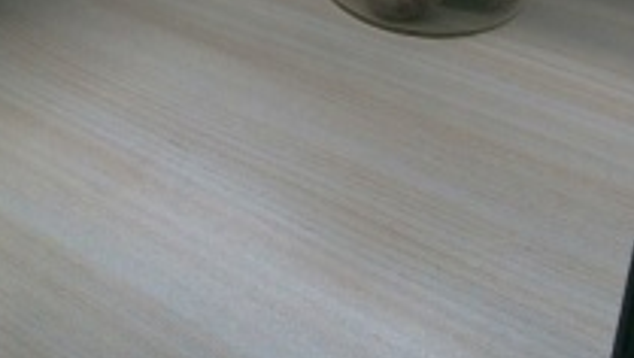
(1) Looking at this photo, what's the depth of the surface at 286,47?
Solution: 18.8 cm
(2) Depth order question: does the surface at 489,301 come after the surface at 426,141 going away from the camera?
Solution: no
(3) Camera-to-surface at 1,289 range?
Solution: 12.7 cm
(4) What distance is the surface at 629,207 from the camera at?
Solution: 15.7 cm
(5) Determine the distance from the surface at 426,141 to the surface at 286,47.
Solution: 5.0 cm
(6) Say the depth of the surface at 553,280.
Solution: 14.2 cm
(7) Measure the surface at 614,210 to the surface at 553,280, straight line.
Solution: 2.7 cm
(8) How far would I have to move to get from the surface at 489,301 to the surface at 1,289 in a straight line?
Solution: 9.9 cm
